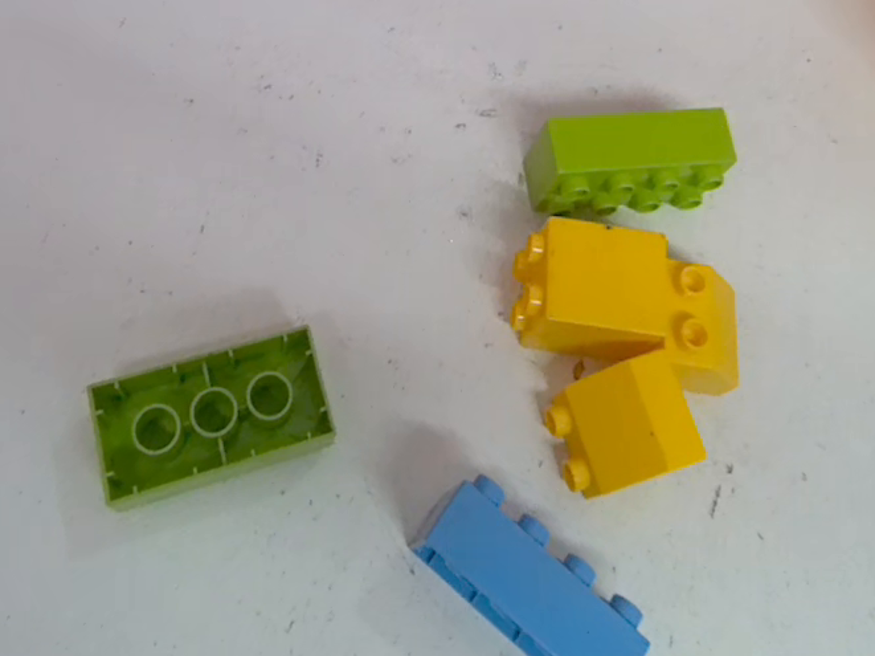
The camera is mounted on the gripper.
### In a mirror-image copy of this picture, where would the green brick at pixel [221, 414] be relative to the blue lego at pixel [531, 591]: right or left?
right

### After rotating the photo 90 degrees counterclockwise, is the blue lego at pixel [531, 591] lower or higher than the green brick at pixel [221, 414]?
higher

### If y increases upward from the bottom of the image, is the y of the blue lego at pixel [531, 591] minus the y of the green brick at pixel [221, 414] positive or negative?
negative

